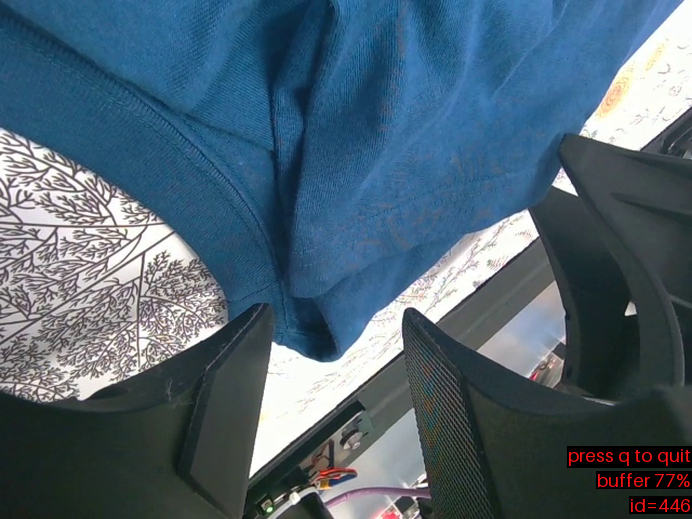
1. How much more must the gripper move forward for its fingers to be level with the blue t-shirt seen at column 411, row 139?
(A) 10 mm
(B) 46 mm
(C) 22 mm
B
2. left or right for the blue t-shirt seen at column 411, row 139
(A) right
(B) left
A
